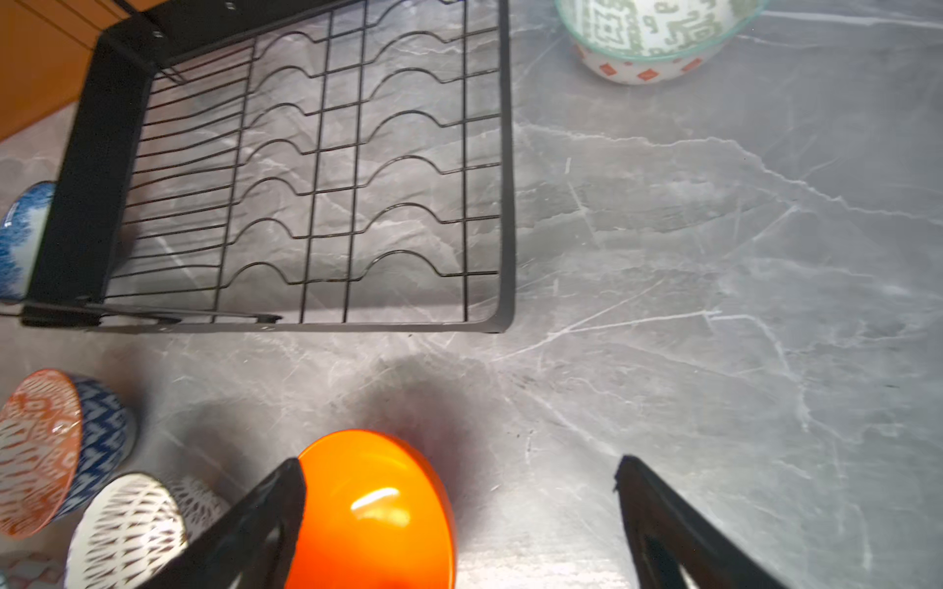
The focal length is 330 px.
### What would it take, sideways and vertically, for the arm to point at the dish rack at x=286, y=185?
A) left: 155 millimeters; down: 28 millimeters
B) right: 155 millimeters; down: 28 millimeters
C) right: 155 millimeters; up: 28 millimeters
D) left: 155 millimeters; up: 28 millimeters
D

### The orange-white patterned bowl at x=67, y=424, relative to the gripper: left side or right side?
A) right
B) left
B

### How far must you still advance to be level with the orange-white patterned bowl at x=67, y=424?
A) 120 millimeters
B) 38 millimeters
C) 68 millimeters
A

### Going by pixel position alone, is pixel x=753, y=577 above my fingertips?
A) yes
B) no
B

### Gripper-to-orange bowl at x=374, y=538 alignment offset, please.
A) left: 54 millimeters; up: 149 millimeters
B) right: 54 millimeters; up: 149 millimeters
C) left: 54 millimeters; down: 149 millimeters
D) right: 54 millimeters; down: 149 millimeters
C

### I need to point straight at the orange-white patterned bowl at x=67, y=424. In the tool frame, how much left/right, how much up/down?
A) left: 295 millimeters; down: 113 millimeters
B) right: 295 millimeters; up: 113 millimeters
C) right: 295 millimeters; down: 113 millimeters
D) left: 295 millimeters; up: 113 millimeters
A

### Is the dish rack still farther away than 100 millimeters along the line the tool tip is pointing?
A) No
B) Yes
B

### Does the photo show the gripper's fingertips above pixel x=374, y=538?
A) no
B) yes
B

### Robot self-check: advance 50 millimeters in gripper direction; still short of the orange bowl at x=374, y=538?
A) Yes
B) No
A

